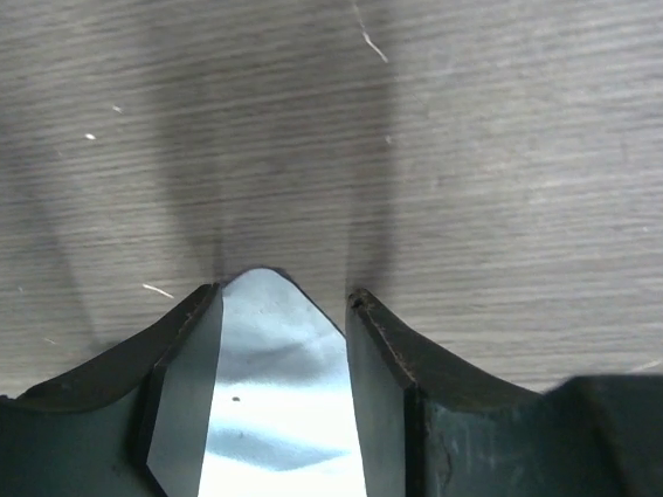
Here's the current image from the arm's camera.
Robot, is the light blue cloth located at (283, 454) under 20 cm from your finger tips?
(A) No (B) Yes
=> (B) Yes
